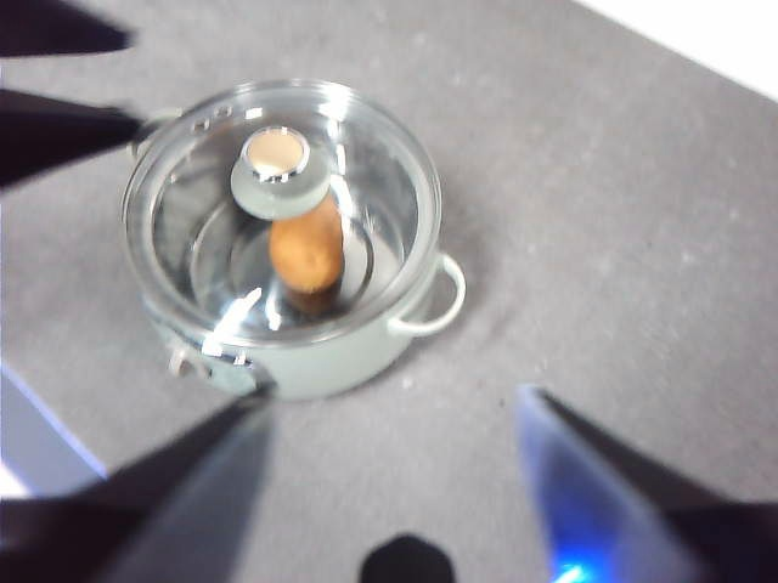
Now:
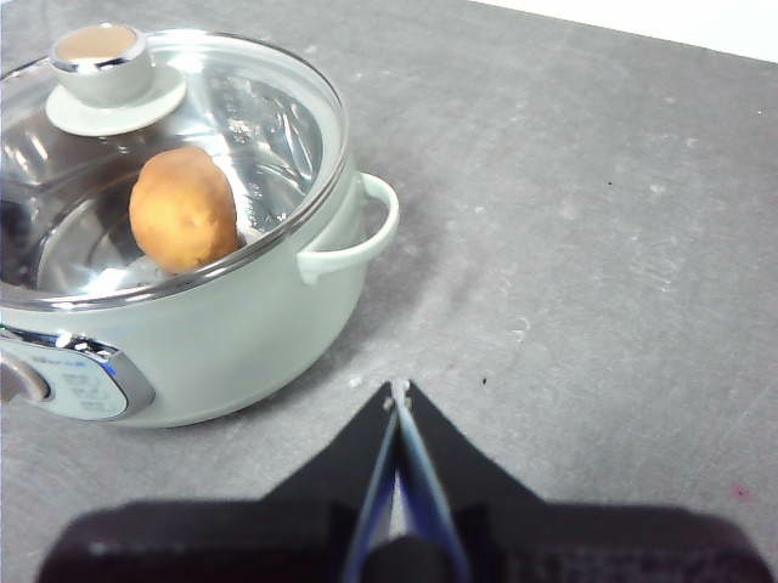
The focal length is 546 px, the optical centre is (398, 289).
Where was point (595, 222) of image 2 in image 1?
[625, 281]
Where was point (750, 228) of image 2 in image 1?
[753, 314]
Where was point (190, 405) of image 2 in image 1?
[296, 393]
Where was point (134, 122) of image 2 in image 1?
[291, 210]
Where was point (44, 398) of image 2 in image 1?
[206, 377]
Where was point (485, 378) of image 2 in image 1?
[503, 402]
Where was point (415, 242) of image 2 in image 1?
[472, 270]
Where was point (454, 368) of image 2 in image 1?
[481, 388]
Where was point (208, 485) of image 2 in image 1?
[297, 439]
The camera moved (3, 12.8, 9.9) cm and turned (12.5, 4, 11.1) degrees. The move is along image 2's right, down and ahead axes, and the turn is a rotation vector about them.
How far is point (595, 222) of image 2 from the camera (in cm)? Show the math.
Match in image 1: (625, 281)
Lens distortion: small
With the camera's turn undone = (625, 281) rotated by (-12.5, -4, -11.1) degrees = (590, 360)
Disparity in y = 360 - 222 = 138 px
Pixels from centre = 360 - 289 = 71 px
Depth = (focal length * move down - pixels from centre * move ahead) / disparity = (546 * 12.8 - 71 * 9.9) / 138 = (6988.8 - 702.9) / 138 = 6285.9 / 138 = 45.5 cm
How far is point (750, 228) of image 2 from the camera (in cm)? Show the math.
Match in image 1: (753, 314)
Lens distortion: small
With the camera's turn undone = (753, 314) rotated by (-12.5, -4, -11.1) degrees = (717, 367)
Disparity in y = 367 - 228 = 139 px
Pixels from centre = 367 - 289 = 78 px
Depth = (focal length * move down - pixels from centre * move ahead) / disparity = (546 * 12.8 - 78 * 9.9) / 139 = (6988.8 - 772.2) / 139 = 6216.6 / 139 = 44.7 cm
